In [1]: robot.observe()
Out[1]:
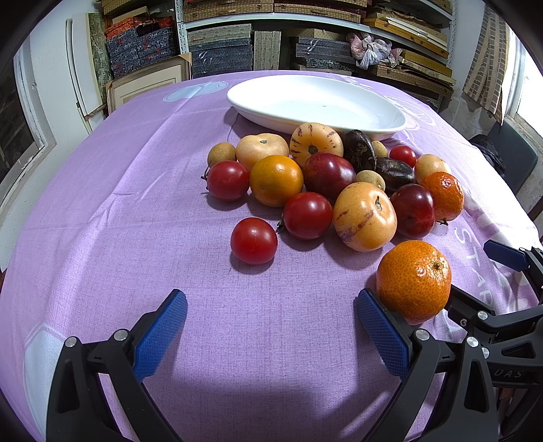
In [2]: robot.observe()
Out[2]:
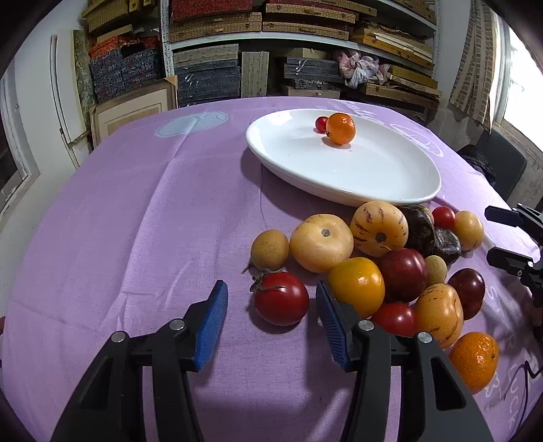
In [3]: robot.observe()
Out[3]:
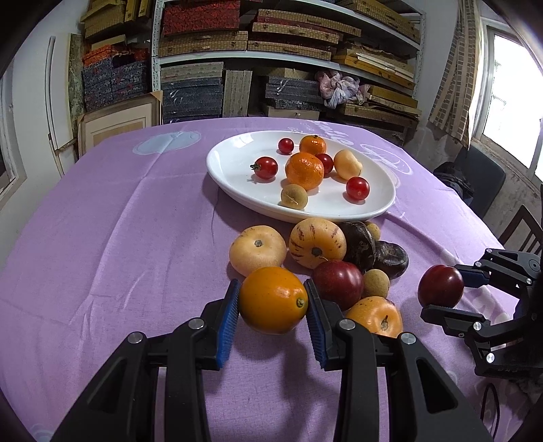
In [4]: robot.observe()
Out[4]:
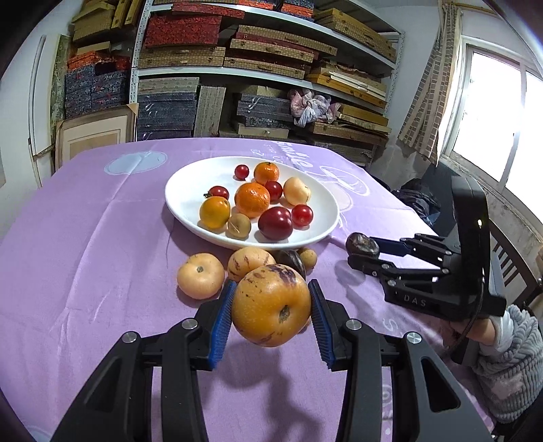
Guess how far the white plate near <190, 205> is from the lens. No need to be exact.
Approx. 28 centimeters.
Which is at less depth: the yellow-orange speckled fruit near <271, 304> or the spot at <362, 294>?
The yellow-orange speckled fruit near <271, 304>.
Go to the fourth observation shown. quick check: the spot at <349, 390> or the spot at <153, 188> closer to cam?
The spot at <349, 390>.
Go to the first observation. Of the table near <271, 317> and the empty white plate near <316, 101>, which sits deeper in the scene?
The empty white plate.
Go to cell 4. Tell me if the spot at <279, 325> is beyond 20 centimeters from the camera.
No.
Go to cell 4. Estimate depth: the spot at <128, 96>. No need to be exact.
Approx. 87 centimeters.
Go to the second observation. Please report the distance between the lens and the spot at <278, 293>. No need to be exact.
Approx. 11 centimeters.
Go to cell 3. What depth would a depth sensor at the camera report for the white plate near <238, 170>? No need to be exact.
Approx. 28 centimeters.
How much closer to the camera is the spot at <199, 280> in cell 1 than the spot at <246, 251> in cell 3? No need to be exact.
3 centimeters.
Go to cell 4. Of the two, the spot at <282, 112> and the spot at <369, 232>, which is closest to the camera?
The spot at <369, 232>.
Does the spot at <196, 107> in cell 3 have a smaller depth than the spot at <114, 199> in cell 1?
No.
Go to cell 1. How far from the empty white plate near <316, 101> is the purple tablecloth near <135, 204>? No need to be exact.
Approx. 30 centimeters.
